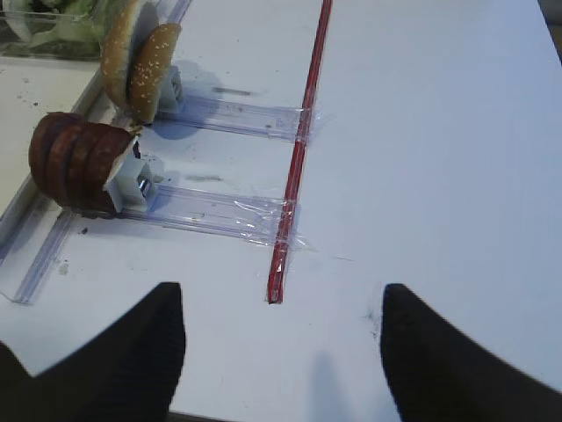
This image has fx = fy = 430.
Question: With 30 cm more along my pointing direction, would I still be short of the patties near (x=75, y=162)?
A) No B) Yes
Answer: A) No

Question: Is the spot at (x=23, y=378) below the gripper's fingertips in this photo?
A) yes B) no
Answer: A) yes

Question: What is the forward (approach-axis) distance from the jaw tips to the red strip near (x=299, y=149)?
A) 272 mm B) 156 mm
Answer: A) 272 mm

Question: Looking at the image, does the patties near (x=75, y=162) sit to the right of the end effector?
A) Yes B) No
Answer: B) No

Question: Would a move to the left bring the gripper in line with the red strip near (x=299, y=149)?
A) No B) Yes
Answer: A) No

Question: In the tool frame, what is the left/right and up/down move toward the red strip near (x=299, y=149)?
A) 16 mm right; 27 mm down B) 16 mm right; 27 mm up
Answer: A) 16 mm right; 27 mm down

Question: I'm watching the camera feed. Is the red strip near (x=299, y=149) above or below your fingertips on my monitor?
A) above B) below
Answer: A) above

